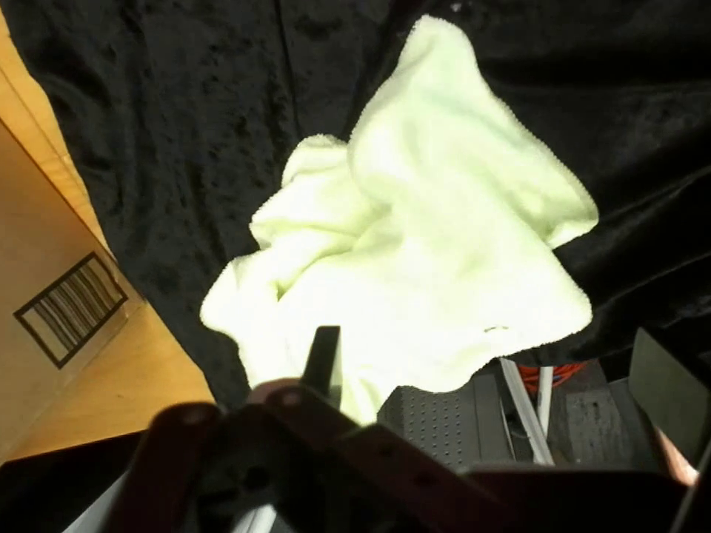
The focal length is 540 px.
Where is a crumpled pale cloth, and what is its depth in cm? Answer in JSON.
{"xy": [429, 223], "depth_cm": 28.2}
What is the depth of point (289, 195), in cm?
30.5
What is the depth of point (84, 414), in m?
0.435
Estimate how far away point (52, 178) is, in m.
0.339
